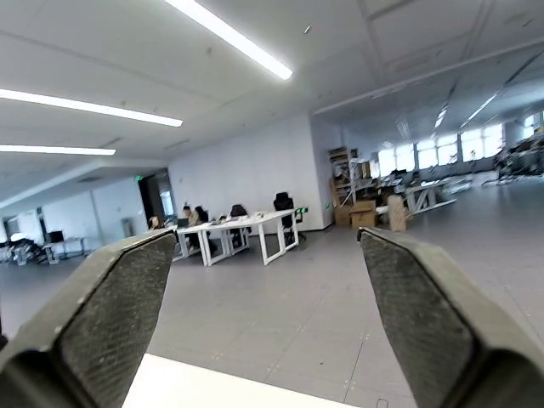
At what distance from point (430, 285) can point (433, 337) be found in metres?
0.012

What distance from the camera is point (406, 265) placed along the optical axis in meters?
0.069

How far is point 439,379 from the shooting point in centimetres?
5.8

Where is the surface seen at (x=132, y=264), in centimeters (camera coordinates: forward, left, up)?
(7.2, 3.8, -1.2)

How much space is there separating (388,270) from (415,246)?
1.2cm

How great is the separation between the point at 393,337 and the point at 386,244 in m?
0.028

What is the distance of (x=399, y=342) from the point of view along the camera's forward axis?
0.241 feet

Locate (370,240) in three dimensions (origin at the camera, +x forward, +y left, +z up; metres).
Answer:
(0.090, -0.035, -0.007)

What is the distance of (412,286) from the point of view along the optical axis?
6.6 centimetres

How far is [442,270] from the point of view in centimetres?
6.1

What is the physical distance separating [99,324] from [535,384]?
8.7cm

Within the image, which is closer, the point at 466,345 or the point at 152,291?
the point at 466,345

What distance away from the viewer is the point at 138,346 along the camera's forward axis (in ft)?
0.243

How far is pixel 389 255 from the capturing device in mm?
77

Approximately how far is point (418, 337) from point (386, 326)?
0.017 metres

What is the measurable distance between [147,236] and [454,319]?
84mm

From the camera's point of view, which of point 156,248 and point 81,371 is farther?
point 156,248

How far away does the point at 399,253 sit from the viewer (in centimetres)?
7.2

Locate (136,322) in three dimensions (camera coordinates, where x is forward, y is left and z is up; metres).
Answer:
(0.073, 0.038, -0.029)

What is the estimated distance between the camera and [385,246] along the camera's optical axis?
79mm
